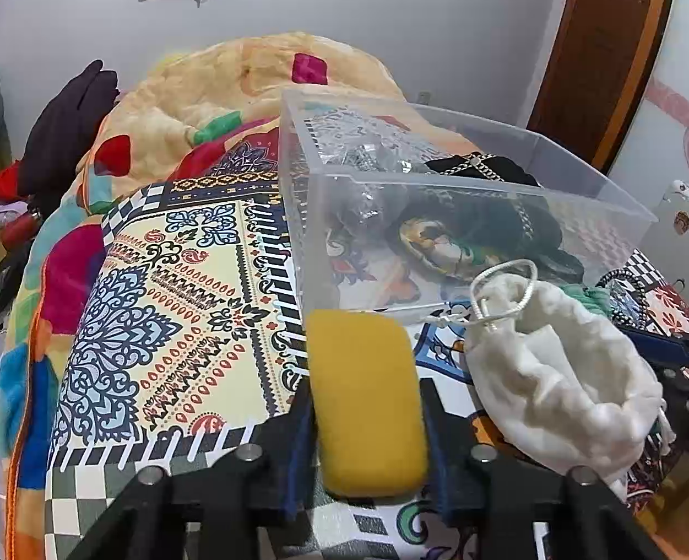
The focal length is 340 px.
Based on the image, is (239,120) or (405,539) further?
(239,120)

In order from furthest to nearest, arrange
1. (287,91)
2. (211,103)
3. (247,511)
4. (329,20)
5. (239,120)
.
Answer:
(329,20) > (211,103) > (239,120) > (287,91) > (247,511)

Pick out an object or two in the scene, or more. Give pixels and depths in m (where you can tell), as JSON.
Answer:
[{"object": "yellow sponge", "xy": [367, 405], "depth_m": 0.101}, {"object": "patterned cloth", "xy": [174, 290], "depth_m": 0.167}, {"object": "clear plastic box", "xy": [477, 184]}, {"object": "white drawstring pouch", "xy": [559, 372], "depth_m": 0.101}, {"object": "folded yellow blanket", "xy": [256, 91], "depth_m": 0.610}]

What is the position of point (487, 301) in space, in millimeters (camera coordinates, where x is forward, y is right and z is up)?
(130, 59, -8)

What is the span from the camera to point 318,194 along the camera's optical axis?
111 millimetres

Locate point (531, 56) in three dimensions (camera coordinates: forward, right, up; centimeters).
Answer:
(161.8, 118.4, 151.0)

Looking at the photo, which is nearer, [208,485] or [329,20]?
[208,485]

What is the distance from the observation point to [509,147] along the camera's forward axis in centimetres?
29.2

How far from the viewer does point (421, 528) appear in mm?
90

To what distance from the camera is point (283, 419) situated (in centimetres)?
9.2

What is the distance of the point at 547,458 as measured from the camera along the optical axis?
9.2 cm

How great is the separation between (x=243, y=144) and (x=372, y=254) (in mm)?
304

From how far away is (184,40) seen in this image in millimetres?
1065

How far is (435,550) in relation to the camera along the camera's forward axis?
83 millimetres

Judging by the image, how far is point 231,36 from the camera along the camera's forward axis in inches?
44.96

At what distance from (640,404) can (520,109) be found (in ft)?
8.265

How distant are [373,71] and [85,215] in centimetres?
72.6

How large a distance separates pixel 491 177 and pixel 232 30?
1.497 m
